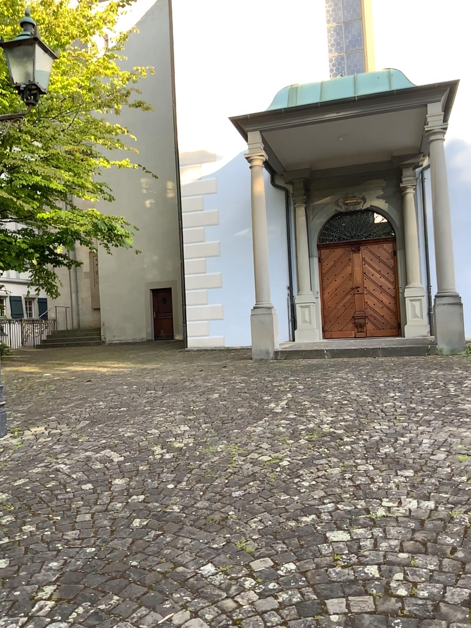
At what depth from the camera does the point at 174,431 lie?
4551 mm

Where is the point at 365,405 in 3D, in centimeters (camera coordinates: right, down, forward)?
(120, 90, 479)

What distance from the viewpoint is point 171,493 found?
3.18 m

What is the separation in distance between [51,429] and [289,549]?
3283 millimetres

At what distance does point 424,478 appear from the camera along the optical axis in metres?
3.06

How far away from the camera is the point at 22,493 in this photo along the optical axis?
3324 millimetres

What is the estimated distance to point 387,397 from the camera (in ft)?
16.3

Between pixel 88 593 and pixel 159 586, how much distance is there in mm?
293

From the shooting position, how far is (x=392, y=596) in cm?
199

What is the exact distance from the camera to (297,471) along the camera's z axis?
133 inches

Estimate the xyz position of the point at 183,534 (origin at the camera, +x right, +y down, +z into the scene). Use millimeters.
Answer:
(-254, 1142, 2621)

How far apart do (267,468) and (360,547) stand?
117cm

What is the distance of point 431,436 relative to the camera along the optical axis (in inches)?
148

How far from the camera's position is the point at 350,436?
13.0 feet

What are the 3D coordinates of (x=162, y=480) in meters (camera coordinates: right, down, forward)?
(-0.47, 1.13, 3.39)
